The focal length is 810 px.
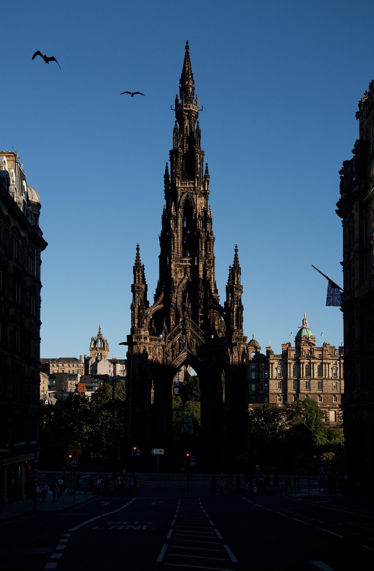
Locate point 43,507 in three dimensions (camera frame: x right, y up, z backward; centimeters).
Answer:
(-853, -1314, -4806)

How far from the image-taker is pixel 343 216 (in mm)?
64125

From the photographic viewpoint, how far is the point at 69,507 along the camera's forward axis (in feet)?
155

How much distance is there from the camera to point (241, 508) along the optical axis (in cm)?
4484

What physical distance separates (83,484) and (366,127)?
42476mm

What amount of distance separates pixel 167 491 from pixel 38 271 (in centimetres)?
2095

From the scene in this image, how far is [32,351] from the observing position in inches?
2500

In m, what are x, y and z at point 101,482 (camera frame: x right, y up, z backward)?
(-6.62, -15.23, -62.75)

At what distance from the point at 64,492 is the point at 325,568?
5003 centimetres

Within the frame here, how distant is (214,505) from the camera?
4753 cm

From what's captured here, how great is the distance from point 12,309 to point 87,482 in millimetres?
30004

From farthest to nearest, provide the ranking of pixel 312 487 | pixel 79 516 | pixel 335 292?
pixel 312 487
pixel 335 292
pixel 79 516

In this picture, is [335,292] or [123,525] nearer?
[123,525]

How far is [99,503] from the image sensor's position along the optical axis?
5119 cm

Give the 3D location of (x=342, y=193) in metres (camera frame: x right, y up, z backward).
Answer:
(12.17, 7.23, -63.50)

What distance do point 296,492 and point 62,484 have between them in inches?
725

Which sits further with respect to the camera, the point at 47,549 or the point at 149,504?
the point at 149,504

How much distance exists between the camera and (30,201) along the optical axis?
65.8 m

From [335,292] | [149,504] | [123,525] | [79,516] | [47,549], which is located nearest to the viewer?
[47,549]

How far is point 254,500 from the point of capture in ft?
179

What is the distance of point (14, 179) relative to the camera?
6166 cm

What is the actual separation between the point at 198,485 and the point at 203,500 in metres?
22.3

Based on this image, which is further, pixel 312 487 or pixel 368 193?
pixel 312 487
